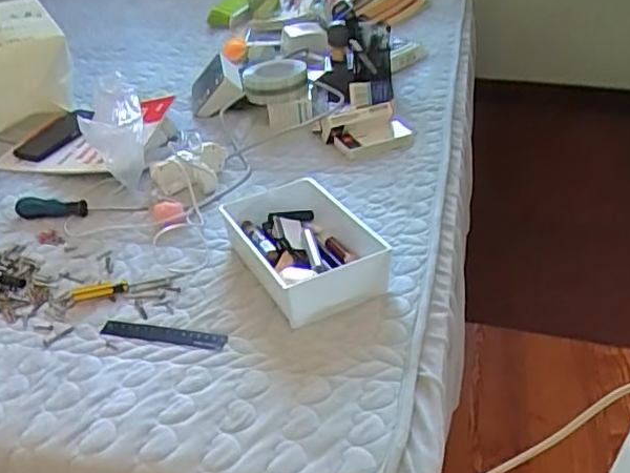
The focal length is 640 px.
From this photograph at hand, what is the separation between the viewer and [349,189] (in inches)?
39.68

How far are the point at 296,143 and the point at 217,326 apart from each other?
1.519 ft

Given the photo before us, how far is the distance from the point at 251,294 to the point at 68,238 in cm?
31.7

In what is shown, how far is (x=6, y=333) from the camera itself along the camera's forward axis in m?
0.773

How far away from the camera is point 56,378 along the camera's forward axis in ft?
2.305

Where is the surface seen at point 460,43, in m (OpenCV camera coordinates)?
(0.337, -0.446, 1.495)

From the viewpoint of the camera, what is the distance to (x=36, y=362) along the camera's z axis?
0.727 metres

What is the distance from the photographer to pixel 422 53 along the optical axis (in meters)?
1.488

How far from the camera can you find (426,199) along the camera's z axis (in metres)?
0.958

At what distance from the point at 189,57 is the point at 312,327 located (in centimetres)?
100.6

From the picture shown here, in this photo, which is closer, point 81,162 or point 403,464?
point 403,464

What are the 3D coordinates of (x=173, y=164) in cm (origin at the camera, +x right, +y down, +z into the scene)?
(-22.0, -11.2, 99.6)

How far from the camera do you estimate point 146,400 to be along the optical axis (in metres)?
0.668

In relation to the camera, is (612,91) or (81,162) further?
(612,91)

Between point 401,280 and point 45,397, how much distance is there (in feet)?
1.436

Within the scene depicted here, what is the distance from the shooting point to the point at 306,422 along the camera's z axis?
2.080 feet

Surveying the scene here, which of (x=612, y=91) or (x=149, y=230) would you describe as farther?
(x=612, y=91)

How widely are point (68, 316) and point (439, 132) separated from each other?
0.696 metres

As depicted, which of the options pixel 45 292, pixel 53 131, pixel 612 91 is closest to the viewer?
pixel 45 292

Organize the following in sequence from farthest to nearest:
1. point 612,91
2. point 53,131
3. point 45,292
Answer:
1. point 612,91
2. point 53,131
3. point 45,292

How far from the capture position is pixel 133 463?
610mm

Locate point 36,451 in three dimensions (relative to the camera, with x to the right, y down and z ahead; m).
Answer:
(-0.276, 0.212, 0.626)

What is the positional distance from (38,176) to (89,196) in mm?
113
